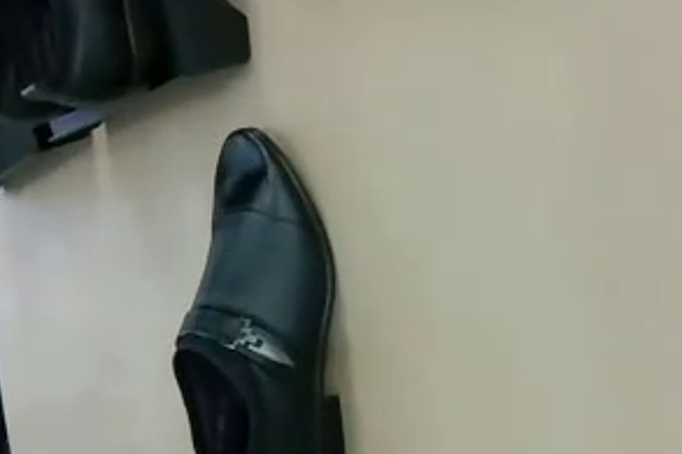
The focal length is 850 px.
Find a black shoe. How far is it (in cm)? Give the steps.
Pixel: (254, 336)
Endpoints: (184, 325), (328, 317)
Span in the image = √((328 - 184)² + (325 - 317)²) = 144 px
Actual span ≈ 9.7 cm
Depth = focal length · actual span / span in the image = 850 · 9.7 / 144 = 57.3 cm
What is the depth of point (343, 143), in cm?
57.3
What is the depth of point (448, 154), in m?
0.511
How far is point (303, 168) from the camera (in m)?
0.603
